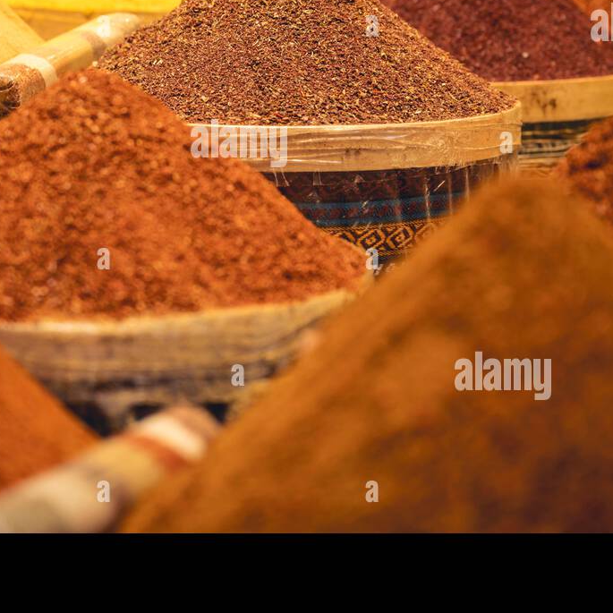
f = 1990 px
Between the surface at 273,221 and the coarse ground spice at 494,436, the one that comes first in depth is the coarse ground spice at 494,436.
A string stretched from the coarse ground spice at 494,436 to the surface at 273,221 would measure 0.31 m.
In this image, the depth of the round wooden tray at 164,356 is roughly 1.35 m.
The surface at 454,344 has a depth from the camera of 1.24 m.
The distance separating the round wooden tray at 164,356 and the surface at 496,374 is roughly 0.24 m.
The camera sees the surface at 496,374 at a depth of 1.22 m.
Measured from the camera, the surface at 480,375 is 1.23 m away.
